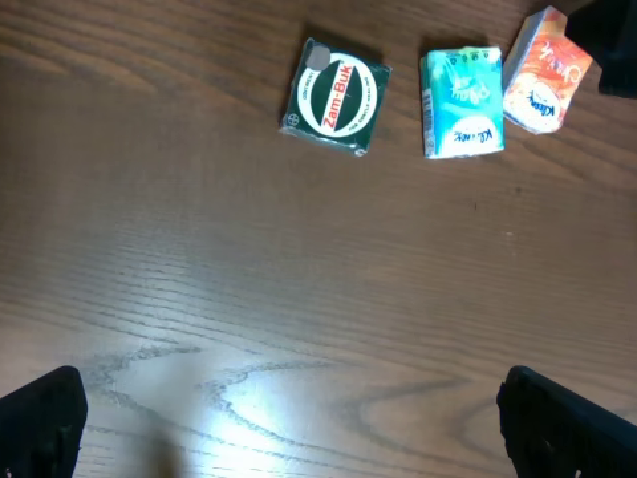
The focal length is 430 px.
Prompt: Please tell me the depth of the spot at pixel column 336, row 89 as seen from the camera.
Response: about 295 mm

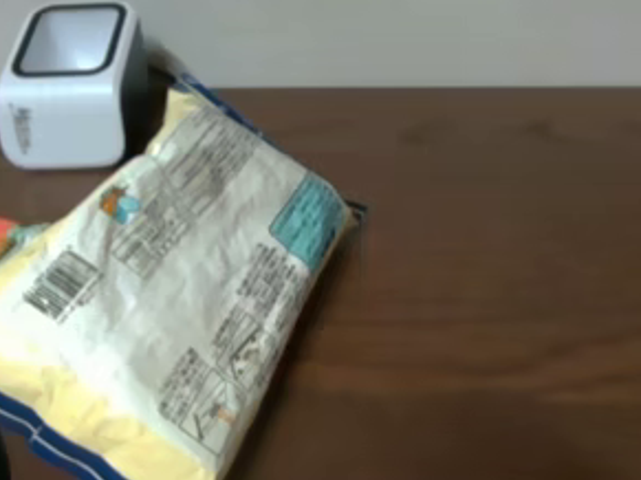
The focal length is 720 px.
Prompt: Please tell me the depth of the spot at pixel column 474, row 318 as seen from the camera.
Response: about 360 mm

